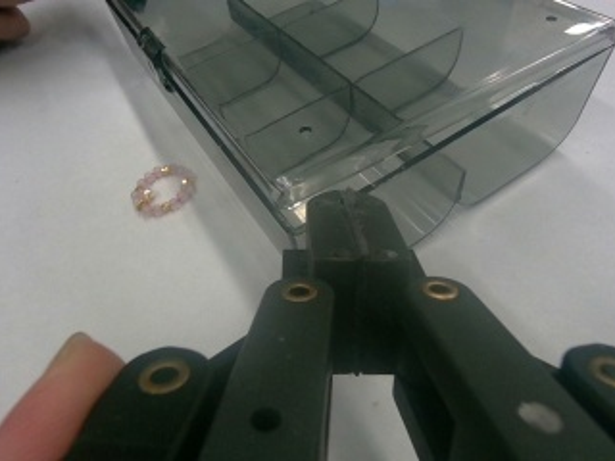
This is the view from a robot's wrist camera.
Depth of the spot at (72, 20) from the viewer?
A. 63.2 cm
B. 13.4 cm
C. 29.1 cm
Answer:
C.
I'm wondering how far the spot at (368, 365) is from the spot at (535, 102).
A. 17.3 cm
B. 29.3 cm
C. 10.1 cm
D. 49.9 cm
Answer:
C.
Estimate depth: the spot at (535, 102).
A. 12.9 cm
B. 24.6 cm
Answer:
A.
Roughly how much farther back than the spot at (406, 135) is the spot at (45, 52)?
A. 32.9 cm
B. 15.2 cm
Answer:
B.
